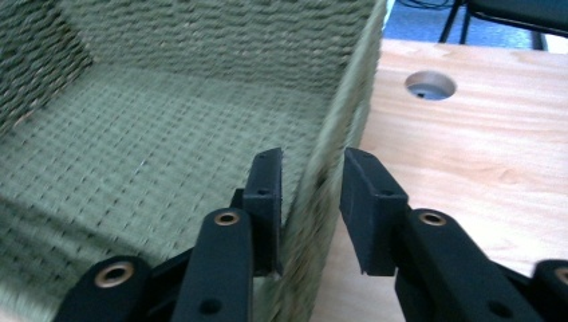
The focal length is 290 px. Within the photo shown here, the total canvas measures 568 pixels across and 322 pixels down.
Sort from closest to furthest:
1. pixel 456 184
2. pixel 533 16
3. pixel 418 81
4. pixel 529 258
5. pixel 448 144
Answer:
1. pixel 529 258
2. pixel 456 184
3. pixel 448 144
4. pixel 418 81
5. pixel 533 16

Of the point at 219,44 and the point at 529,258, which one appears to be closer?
the point at 529,258

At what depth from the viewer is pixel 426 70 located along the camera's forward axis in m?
0.311

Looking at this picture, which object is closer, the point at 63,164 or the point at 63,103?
the point at 63,164

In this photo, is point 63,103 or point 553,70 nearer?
point 553,70

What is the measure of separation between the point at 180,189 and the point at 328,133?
0.564ft

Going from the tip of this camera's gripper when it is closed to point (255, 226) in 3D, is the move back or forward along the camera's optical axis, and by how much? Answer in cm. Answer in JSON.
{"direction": "back", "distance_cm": 3.6}

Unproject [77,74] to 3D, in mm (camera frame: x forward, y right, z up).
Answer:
(356, -254, 106)

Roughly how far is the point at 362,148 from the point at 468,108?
0.112m

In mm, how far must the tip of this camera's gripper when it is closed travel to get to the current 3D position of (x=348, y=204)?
22

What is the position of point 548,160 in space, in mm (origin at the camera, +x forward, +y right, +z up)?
(227, 208, 0)

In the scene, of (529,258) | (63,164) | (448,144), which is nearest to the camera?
(529,258)

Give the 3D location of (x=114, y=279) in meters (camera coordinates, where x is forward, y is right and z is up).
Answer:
(0.055, -0.032, -0.023)

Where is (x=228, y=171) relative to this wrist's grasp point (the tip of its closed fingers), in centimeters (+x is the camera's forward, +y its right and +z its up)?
(13.8, -5.6, -0.2)

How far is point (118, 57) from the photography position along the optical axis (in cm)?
35.5

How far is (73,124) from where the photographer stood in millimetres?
309

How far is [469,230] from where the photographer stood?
0.200m

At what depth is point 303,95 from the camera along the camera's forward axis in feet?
0.989

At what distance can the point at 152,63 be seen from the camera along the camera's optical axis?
1.136ft

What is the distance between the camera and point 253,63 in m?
0.301

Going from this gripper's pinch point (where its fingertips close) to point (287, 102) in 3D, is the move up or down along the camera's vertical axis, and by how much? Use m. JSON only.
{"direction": "up", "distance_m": 0.066}

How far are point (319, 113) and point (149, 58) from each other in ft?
0.706

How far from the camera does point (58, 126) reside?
12.13 inches

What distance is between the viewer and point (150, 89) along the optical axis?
0.333 meters

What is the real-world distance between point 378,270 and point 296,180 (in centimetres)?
15.9

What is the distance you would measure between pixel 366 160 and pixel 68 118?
34.4 centimetres
